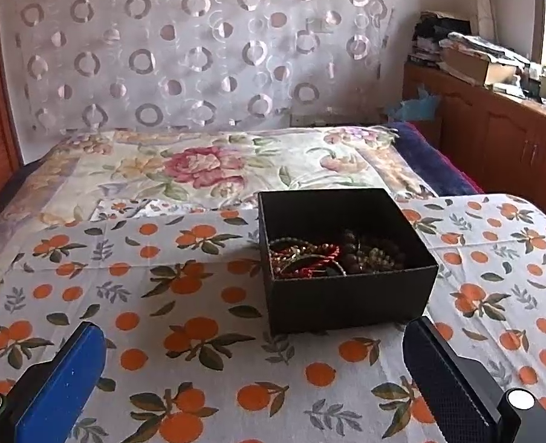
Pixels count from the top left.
1. Guess how far the spot at (x=173, y=86) is from the lens. Reply in plain English.
2.0 meters.
2. how far between the spot at (x=54, y=294) and the spot at (x=207, y=100)
Reply in plain English.
Close to 1.9 meters.
3. Camera-to-spot at (x=120, y=225) range? Reply in plain English.
0.4 meters from the camera.
